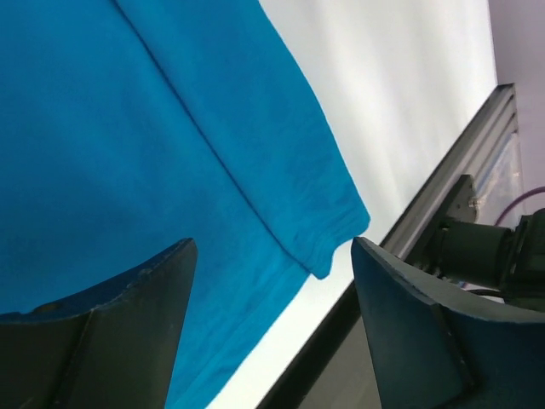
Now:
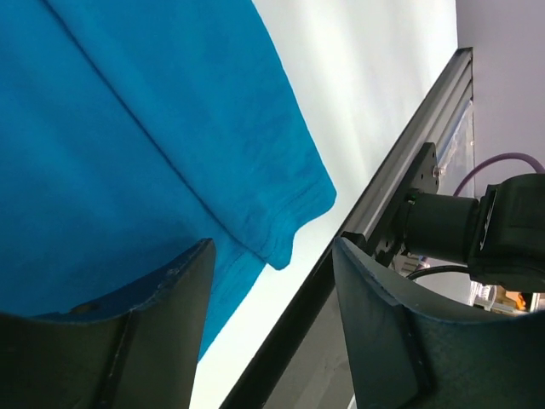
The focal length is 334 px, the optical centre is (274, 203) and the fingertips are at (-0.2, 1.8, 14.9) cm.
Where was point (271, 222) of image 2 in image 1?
[315, 240]
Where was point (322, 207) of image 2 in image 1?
[357, 229]
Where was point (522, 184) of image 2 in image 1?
out of view
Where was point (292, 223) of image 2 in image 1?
[332, 242]
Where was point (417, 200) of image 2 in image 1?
[451, 228]
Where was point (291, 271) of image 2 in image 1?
[331, 283]
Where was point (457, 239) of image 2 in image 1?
[489, 265]
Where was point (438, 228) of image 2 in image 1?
[471, 254]
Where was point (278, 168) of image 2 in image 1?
[321, 197]
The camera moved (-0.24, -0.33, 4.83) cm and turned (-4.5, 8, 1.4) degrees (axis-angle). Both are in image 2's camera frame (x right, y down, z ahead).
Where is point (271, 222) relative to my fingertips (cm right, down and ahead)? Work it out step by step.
Match in image 1: (315, 240)
Lens distortion: small
Corrected for the turn = (315, 240) rotated by (4.5, -8, -1.4) degrees = (269, 213)
Shift in y = 213 - 222 = -9 px, too small to triangulate
Depth by eye ~ 18.3 cm
Right of the camera = (x - centre x) * depth / focal length = (271 - 274) * 18.3 / 334 = -0.2 cm
Down from the camera = (y - centre y) * depth / focal length = (222 - 203) * 18.3 / 334 = 1.0 cm
Offset = (right, down, depth) - fingertips = (-0.2, 1.0, 18.3) - (-0.2, 1.8, 14.9) = (0.0, -0.8, 3.4) cm
Between the fingers? no
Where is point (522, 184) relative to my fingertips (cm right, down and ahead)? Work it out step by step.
Match in image 1: out of view, so can't triangulate
Depth by eye ~ 25.6 cm
Right of the camera ~ 19.3 cm
Down from the camera ~ -1.4 cm
Offset = (right, down, depth) - fingertips = (19.3, -1.4, 25.6) - (-0.2, 1.8, 14.9) = (19.5, -3.2, 10.7) cm
Between the fingers? no
